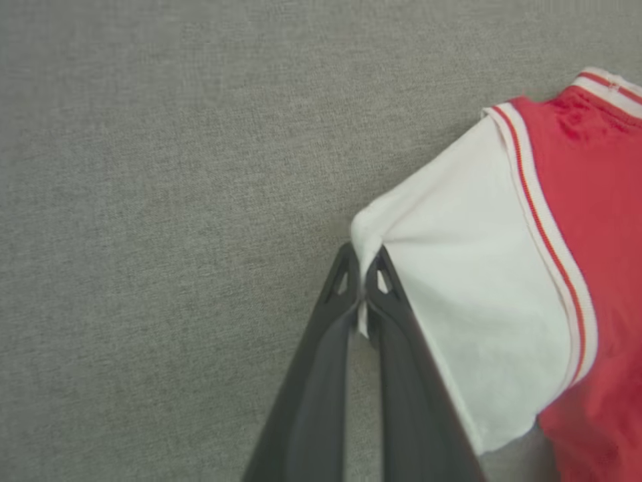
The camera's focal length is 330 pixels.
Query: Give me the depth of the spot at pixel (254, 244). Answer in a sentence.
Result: The distance between the camera and the spot at pixel (254, 244) comes out to 16.4 cm.
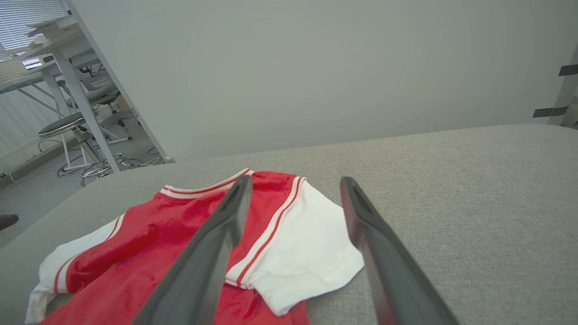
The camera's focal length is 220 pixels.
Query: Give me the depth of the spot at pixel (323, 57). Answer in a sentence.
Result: The distance between the camera and the spot at pixel (323, 57) comes out to 52.8 cm.
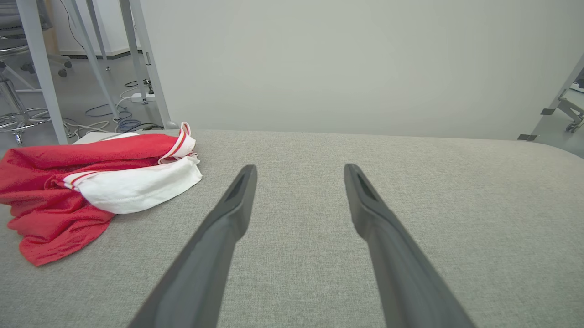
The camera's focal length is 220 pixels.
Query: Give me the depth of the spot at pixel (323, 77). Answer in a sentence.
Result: The distance between the camera and the spot at pixel (323, 77) comes out to 62.0 cm.
